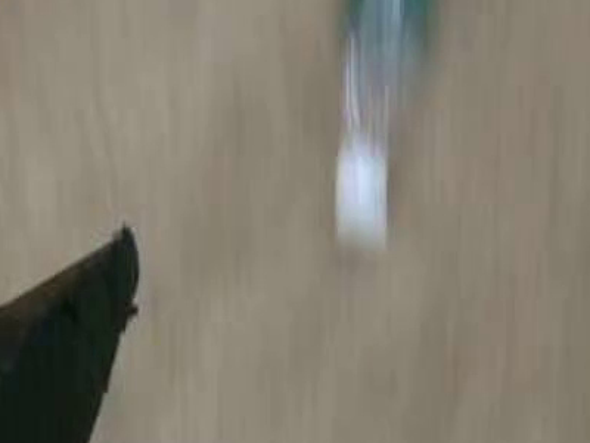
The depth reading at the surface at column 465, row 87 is 40.4 cm.
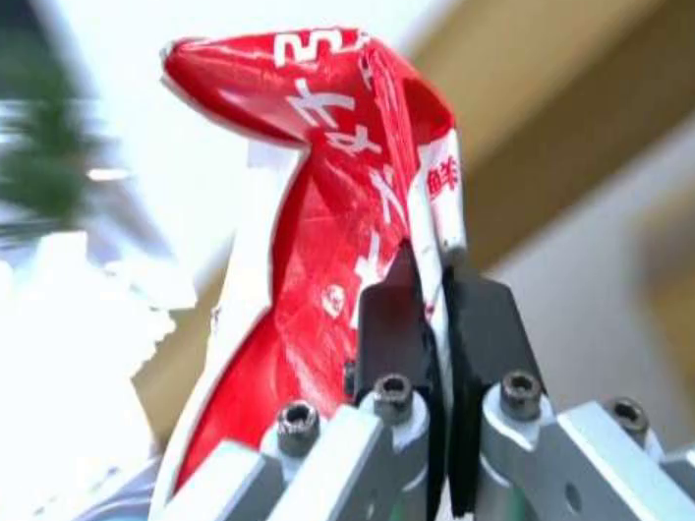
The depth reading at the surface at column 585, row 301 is 97.7 cm.
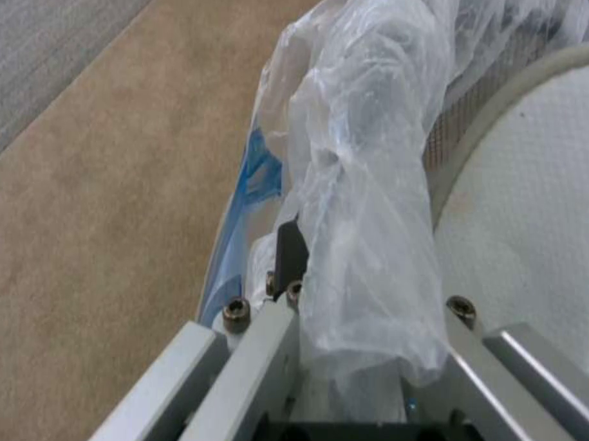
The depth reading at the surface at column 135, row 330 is 45.9 cm.
